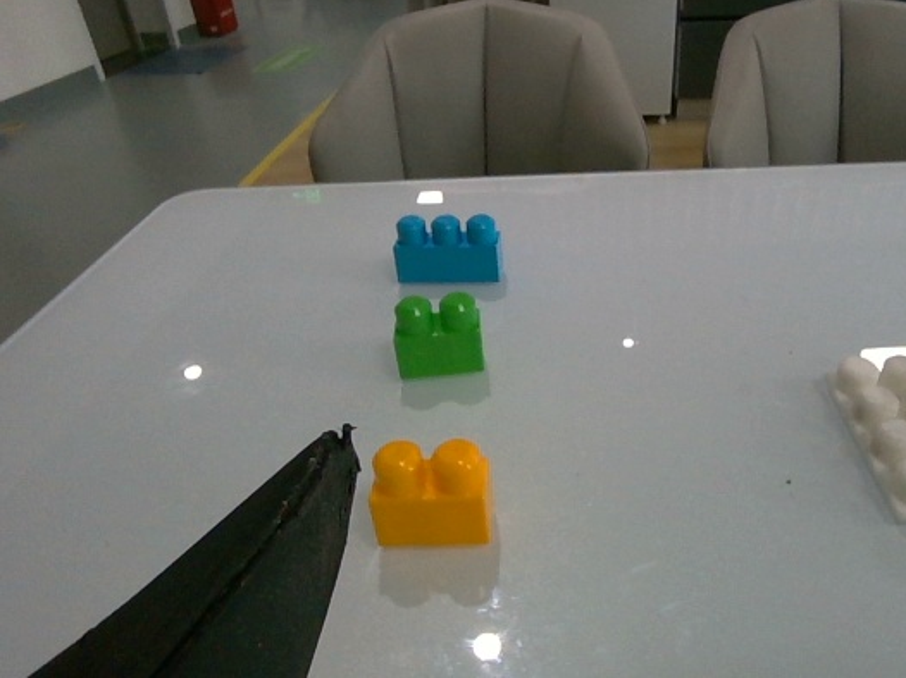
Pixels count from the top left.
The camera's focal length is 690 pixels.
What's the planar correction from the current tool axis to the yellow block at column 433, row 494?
left: 7.2 centimeters and down: 21.6 centimeters

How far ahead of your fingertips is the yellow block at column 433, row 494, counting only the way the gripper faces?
18.2 centimeters

